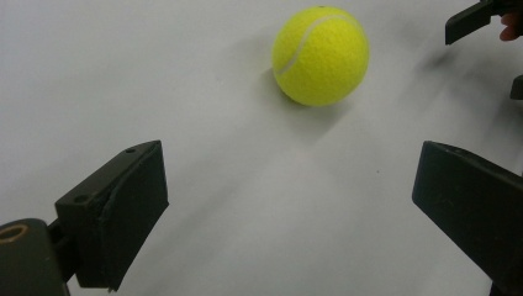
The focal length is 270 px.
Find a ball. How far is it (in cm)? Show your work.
Position in the image: (320, 54)
Opposite edges: (271, 56), (369, 56)
Apparent size = 369 - 271 = 98 px
Physical size: about 6.3 cm
Distance from the camera = focal length * physical size / apparent size = 270 * 6.3 / 98 = 17.4 cm
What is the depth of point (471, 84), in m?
0.290
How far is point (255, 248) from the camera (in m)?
0.159
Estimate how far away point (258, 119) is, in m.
0.196
